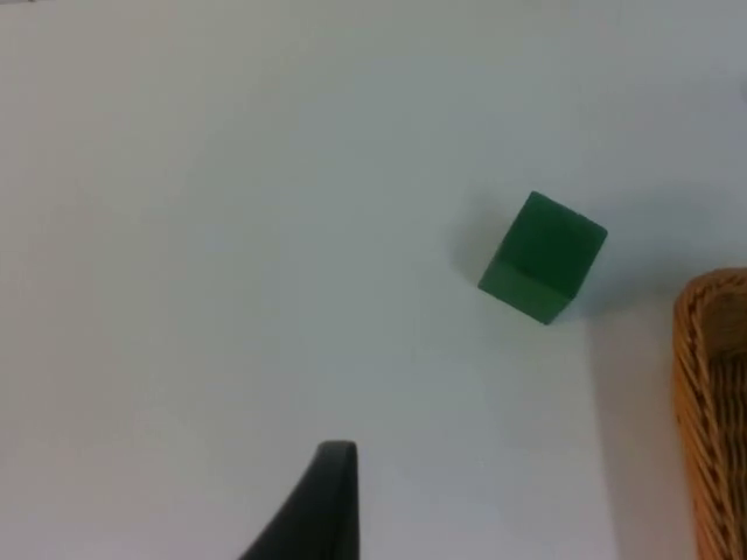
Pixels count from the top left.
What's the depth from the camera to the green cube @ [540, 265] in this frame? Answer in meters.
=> 0.391m.
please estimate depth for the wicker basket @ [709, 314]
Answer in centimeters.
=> 38.5cm.
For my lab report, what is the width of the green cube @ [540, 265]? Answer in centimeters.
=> 4.8cm.
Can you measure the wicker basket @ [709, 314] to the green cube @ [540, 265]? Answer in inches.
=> 3.6in.
